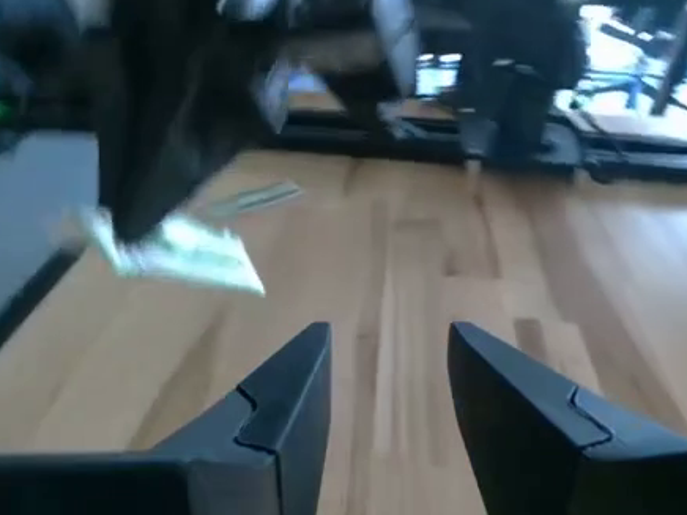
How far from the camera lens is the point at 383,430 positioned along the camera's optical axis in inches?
10.82

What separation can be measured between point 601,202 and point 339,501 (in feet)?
1.238

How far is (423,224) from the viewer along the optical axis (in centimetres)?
43.8

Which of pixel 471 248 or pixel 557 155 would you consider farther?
pixel 557 155

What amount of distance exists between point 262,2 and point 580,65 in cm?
37.4

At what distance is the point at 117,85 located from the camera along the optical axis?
19.9 cm

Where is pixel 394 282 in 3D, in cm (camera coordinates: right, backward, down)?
(3.8, -37.5, 1.8)

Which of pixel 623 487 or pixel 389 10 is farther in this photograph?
pixel 389 10

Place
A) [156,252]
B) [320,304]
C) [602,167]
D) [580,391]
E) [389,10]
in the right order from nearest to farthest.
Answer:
[580,391], [389,10], [156,252], [320,304], [602,167]

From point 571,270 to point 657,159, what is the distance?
0.716 feet

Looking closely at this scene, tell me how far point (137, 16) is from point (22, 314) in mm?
237

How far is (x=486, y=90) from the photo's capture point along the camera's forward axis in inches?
20.30

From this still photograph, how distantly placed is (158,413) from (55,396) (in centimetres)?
6.2

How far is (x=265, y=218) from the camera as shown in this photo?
443 millimetres

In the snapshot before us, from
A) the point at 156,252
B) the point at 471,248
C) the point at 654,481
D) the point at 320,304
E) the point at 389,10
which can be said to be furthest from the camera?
the point at 471,248

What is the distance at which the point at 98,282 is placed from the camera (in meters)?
0.369

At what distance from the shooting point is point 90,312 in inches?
13.55

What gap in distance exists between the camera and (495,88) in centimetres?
50.4

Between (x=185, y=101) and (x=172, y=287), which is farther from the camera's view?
(x=172, y=287)

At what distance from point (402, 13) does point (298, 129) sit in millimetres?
383

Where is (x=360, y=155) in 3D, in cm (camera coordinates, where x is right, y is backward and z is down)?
(1.7, -54.0, -10.8)

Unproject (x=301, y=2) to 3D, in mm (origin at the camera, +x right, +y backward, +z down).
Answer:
(-14, -175, -88)

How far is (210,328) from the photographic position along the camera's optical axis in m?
0.334
